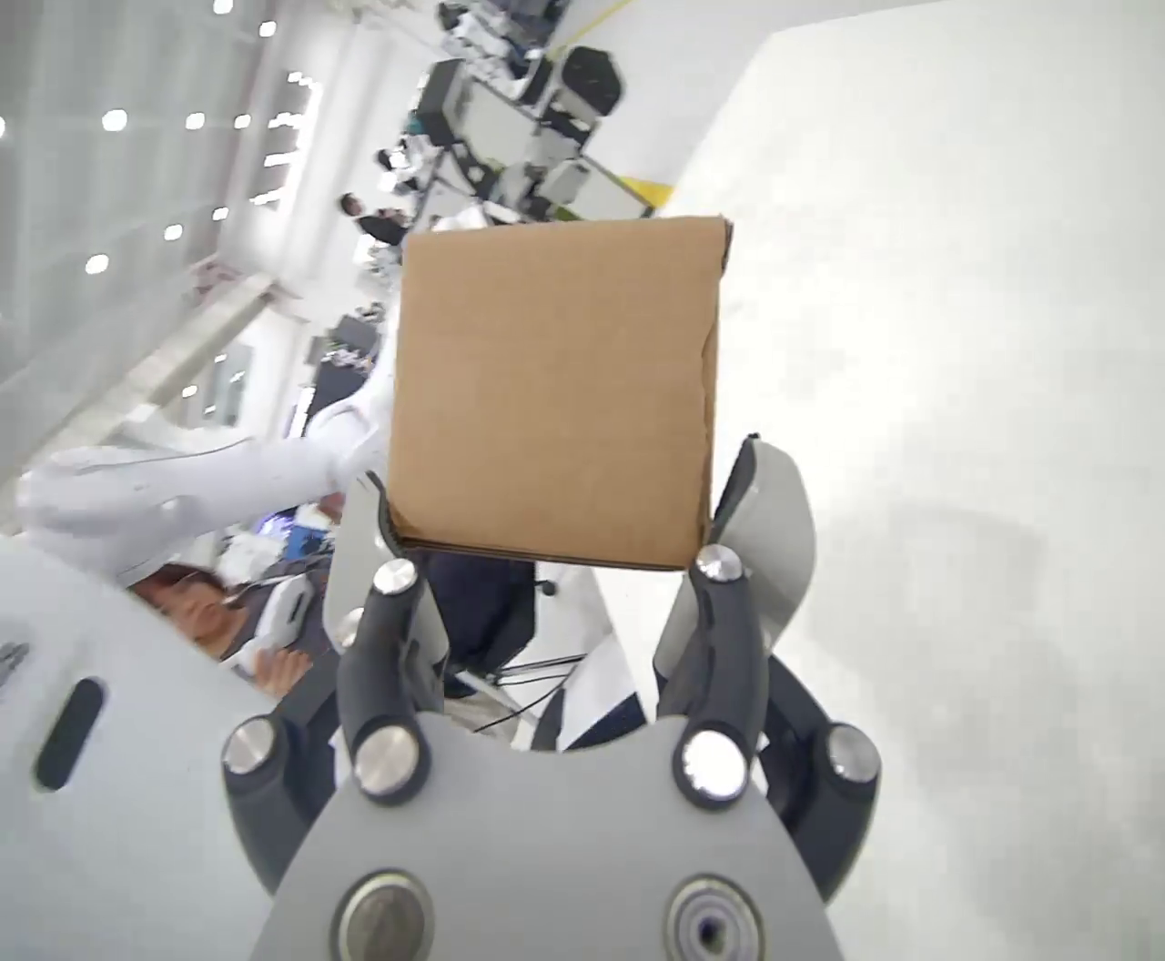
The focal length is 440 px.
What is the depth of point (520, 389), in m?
0.102
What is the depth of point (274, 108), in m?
5.553
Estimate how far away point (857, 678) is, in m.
0.249
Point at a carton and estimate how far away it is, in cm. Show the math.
Pixel: (553, 381)
Opposite edges: (544, 560), (568, 224)
Apparent size = sqrt((568 - 544)^2 + (560 - 224)^2) = 337 px
True size ≈ 7.9 cm
Distance from the camera = focal length * true size / apparent size = 440 * 7.9 / 337 = 10.3 cm
